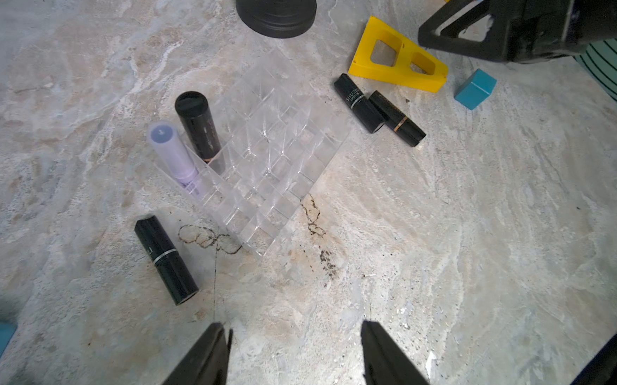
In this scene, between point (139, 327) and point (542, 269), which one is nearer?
point (139, 327)

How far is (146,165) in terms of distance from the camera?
0.230 metres

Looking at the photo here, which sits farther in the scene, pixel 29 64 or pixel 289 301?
pixel 29 64

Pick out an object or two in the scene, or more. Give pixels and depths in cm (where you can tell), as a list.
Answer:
- lilac lipstick (174, 156): 14.9 cm
- standing black lipstick (198, 127): 15.7 cm
- loose black lipstick (166, 256): 19.1 cm
- clear grid organizer (271, 148)

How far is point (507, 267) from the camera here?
271 mm

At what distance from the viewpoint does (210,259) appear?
214 millimetres

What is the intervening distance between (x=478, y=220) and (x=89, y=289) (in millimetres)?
395

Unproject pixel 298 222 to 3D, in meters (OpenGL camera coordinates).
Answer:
(-0.011, -0.029, -0.242)

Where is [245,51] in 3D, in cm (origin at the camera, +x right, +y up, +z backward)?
(-8.1, 16.8, -30.3)

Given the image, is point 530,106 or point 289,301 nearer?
point 289,301

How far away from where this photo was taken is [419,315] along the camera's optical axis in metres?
0.234

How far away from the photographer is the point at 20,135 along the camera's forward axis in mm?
216

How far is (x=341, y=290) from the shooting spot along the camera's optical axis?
228 mm

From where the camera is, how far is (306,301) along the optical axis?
218 millimetres

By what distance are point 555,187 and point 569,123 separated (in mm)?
116

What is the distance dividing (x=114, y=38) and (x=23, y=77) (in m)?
0.099

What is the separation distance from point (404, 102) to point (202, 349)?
1.105ft

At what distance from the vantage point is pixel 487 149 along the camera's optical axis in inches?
12.77
